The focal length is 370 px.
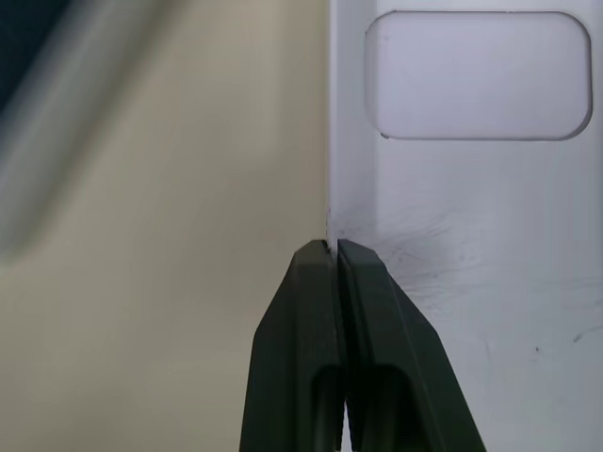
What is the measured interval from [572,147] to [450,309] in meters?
0.06

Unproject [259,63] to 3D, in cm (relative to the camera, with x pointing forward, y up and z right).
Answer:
(12.3, 5.4, -1.2)

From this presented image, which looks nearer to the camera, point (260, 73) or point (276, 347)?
point (276, 347)

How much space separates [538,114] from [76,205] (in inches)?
5.80

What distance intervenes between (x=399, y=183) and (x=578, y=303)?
5.9 cm

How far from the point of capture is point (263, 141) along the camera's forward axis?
4.81 inches

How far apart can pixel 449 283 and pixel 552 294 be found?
0.03 meters

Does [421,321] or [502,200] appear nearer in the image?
[421,321]

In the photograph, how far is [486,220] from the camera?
10.1 centimetres

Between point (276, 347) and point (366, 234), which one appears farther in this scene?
point (366, 234)

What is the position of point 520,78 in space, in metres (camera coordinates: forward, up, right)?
(0.103, 0.041, 0.063)

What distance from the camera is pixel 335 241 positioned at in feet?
0.31

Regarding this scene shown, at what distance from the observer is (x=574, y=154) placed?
10.2 cm

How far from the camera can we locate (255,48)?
12.3 cm

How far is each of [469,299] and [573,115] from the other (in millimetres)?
59

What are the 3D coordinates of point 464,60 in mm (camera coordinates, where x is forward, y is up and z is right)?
(104, 46, 47)

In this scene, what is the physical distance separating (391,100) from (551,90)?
1.77 inches

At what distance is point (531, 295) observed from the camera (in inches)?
3.96

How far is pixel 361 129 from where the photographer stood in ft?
0.33

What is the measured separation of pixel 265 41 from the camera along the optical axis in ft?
0.40

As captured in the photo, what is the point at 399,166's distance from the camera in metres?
0.10
